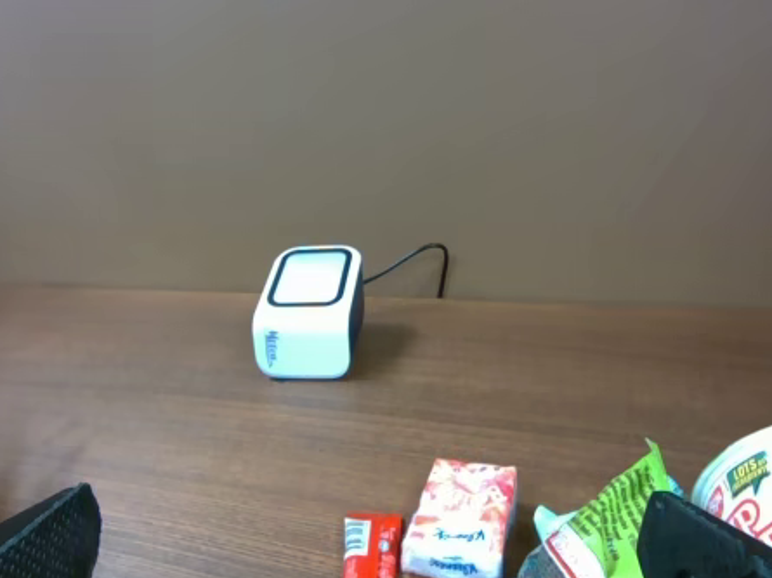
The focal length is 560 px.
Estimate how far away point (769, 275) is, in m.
0.54
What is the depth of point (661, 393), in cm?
44.1
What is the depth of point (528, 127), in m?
0.54
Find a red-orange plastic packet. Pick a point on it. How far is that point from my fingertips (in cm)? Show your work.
Where the fingertips would meet: pixel (367, 518), depth ≈ 9.5 cm
Red-orange plastic packet: pixel (372, 530), depth ≈ 32.6 cm
Forward = object depth - fingertip depth = 32.6 - 9.5 = 23.1 cm
Right of the fingertips ≈ 0.2 cm
Down from the fingertips ≈ 9.2 cm
Total distance = √(forward² + right² + down²) = √(23.1² + 0.2² + 9.2²) = 24.9 cm
